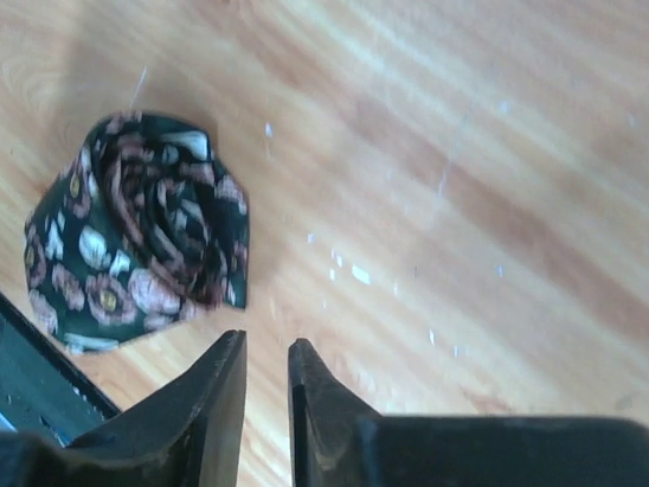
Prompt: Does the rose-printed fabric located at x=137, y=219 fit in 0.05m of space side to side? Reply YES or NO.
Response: NO.

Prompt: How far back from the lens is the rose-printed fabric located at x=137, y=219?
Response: 20.1cm.

